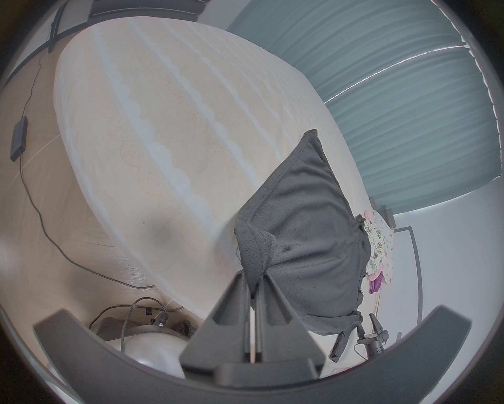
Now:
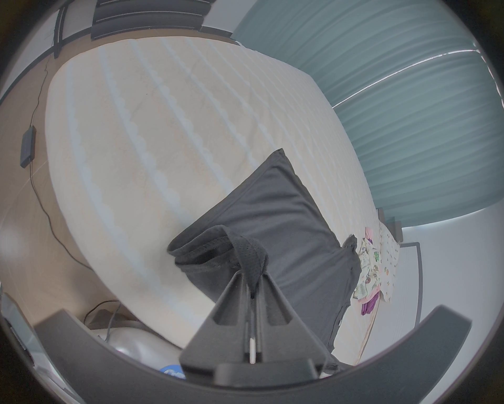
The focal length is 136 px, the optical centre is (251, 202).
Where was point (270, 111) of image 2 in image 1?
[287, 97]
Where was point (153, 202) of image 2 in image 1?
[217, 149]
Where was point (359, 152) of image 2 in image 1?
[349, 145]
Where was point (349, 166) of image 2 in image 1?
[345, 155]
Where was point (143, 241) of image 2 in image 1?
[211, 189]
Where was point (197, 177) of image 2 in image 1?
[252, 136]
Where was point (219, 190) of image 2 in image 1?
[270, 151]
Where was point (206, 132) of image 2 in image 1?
[250, 102]
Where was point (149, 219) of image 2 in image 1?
[215, 166]
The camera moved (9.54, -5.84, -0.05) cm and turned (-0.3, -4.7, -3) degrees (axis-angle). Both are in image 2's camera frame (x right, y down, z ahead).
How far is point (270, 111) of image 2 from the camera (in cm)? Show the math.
In image 1: (287, 97)
Lens distortion: too large to triangulate
Depth ≈ 31.4 cm
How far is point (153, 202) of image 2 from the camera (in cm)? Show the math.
In image 1: (217, 149)
Lens distortion: too large to triangulate
Depth ≈ 14.1 cm
